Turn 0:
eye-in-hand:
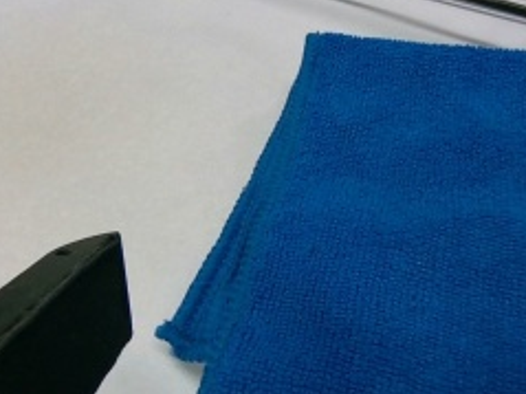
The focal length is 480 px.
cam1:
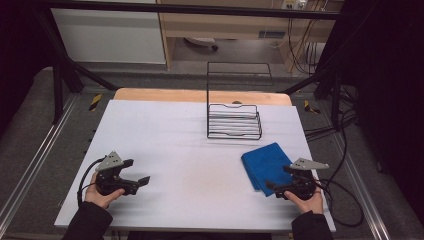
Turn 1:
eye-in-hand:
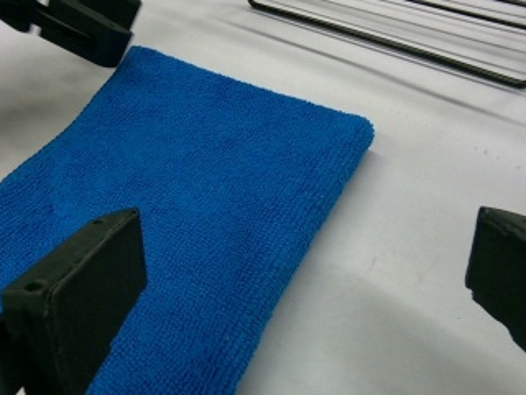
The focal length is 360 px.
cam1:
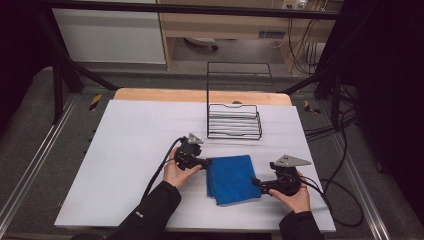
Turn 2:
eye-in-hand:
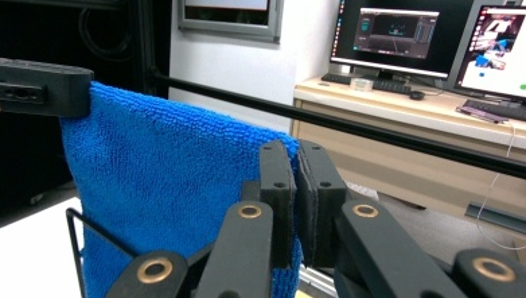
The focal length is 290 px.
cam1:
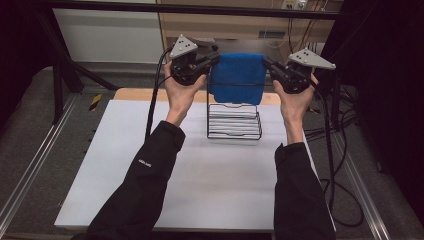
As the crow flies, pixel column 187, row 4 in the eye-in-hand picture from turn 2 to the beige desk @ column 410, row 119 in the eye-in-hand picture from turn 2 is 1.264m.
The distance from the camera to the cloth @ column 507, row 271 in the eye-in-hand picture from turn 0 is 0.131m.
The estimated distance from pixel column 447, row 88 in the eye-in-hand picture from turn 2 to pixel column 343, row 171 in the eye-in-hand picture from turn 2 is 0.661m.
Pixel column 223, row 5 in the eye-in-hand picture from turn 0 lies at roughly 0.273m from the camera.
